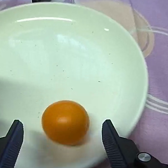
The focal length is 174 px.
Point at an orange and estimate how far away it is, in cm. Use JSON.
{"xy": [65, 122], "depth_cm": 12.8}
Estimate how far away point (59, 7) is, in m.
0.255
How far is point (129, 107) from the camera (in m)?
0.147
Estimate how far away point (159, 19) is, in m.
0.251
